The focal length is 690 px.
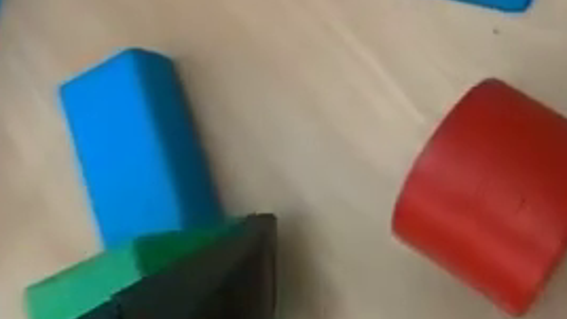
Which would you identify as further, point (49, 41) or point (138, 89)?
point (49, 41)

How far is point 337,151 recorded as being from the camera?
0.15m

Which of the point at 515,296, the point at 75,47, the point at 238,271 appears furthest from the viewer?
the point at 75,47

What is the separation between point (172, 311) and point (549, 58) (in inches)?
3.58

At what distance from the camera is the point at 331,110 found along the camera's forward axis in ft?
0.50

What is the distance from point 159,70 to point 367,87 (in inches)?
1.96

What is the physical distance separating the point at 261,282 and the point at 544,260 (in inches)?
1.94

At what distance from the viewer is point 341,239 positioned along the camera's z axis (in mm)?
151

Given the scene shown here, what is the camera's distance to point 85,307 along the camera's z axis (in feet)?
0.48

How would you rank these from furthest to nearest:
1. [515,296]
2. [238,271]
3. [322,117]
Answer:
[322,117] > [515,296] > [238,271]

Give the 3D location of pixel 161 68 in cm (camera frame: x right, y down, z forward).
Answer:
(-2.8, -2.1, 16.7)

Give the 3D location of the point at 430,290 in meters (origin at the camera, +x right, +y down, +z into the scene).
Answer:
(0.031, 0.027, 0.141)

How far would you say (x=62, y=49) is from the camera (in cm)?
19.3

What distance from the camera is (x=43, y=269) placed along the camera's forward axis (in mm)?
195

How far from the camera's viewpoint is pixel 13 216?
0.657 ft

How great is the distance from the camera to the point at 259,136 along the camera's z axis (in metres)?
0.16

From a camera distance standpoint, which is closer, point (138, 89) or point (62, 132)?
point (138, 89)

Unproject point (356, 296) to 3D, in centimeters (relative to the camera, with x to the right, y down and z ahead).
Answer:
(1.6, 3.0, 14.9)

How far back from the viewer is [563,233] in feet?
0.36

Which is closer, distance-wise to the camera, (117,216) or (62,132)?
(117,216)

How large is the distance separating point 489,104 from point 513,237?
0.082 feet

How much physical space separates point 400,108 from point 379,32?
1.7 cm
